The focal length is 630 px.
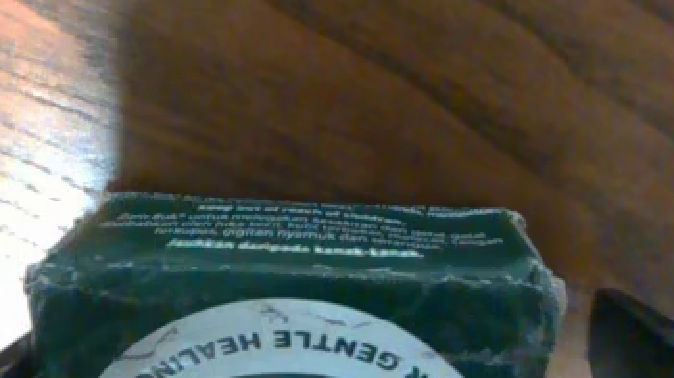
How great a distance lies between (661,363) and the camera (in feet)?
0.25

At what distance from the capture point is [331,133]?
92 millimetres

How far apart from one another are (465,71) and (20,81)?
0.216 feet

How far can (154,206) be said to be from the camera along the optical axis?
90 millimetres

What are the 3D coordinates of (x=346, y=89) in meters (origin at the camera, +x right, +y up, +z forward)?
(0.001, 0.015, 0.090)

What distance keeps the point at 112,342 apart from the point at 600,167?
7.1 cm

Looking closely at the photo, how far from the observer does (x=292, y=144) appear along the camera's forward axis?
0.09 m

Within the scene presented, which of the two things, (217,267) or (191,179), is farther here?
(191,179)

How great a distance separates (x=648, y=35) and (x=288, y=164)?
0.178 ft

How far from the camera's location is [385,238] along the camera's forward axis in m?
0.08

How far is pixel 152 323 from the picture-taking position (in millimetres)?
73

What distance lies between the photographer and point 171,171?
3.72 inches

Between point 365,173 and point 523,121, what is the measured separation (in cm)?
2.4

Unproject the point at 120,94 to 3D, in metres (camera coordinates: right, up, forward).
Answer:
(-0.032, 0.014, 0.091)

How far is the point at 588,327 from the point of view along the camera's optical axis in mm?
102

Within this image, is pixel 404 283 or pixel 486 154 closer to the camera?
pixel 404 283

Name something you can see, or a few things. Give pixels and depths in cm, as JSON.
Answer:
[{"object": "green box", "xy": [283, 271], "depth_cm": 7.2}]
